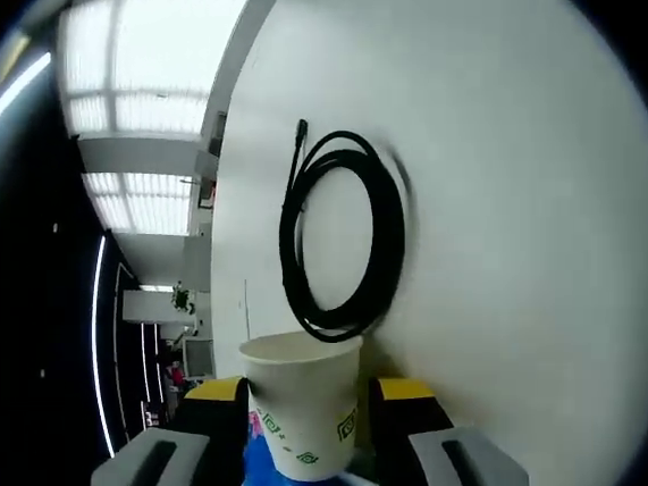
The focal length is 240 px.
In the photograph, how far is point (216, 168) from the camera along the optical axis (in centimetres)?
201.2

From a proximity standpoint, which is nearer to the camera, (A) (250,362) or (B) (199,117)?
(A) (250,362)

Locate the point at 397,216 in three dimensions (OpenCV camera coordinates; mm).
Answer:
(37, -14, 117)

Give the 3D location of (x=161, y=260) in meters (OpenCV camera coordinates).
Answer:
(-3.968, 0.337, 4.932)

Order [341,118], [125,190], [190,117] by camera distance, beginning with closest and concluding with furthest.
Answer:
1. [341,118]
2. [190,117]
3. [125,190]

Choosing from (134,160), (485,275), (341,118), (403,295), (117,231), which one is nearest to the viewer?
(485,275)

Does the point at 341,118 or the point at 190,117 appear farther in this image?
the point at 190,117

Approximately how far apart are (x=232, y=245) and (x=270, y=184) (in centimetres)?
25.8

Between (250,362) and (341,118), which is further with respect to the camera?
(341,118)

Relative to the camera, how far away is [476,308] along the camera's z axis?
79 millimetres

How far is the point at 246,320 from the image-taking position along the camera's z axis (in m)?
0.357

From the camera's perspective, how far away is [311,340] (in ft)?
0.479

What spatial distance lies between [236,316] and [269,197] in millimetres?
255

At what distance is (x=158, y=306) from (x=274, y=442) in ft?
20.325

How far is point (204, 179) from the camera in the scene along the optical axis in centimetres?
233.3

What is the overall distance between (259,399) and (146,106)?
2754 mm

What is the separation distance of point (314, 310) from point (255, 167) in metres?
0.308

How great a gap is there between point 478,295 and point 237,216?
477 mm

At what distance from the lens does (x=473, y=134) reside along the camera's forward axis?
8.4cm

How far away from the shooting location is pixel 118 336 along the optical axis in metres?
3.637

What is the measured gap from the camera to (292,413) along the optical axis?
3.41 inches

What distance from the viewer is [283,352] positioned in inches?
5.01

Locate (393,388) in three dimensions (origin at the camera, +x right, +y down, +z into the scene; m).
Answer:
(0.029, 0.059, 0.082)
